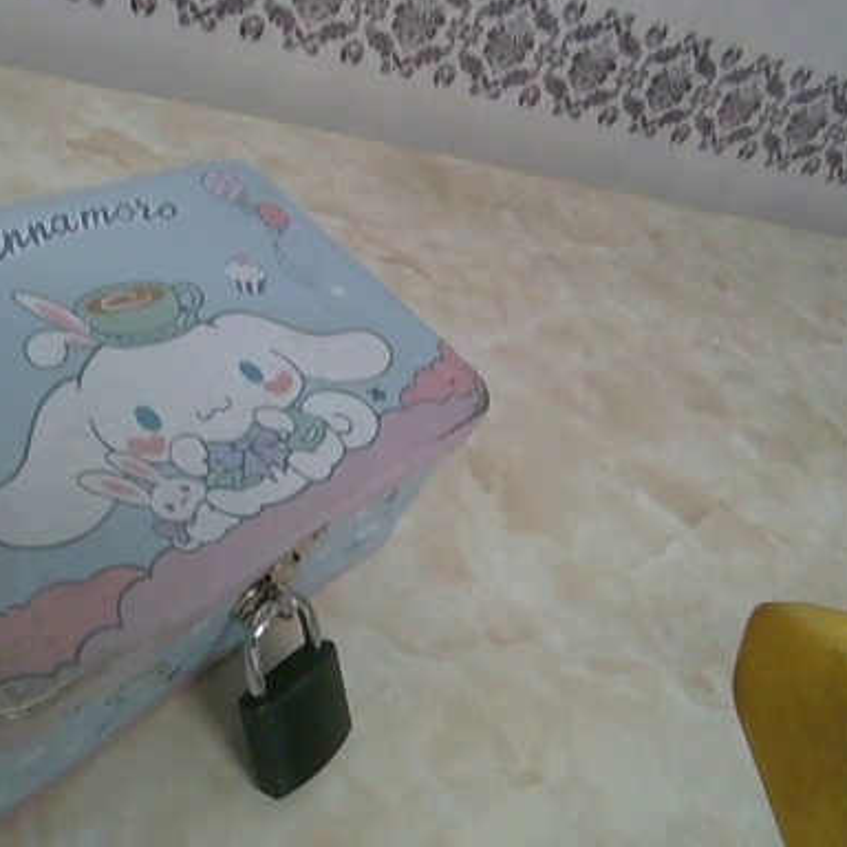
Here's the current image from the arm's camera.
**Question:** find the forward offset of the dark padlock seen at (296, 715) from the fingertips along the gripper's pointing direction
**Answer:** Looks like 8.8cm.

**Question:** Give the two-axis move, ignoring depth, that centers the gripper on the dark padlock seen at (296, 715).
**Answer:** 0.2cm to the left and 11.8cm down, roughly.

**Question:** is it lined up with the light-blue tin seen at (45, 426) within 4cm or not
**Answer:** No

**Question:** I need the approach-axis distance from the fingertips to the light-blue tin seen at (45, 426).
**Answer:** 10.2cm in the pointing direction.

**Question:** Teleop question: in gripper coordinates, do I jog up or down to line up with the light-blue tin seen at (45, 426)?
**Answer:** The gripper should go down.

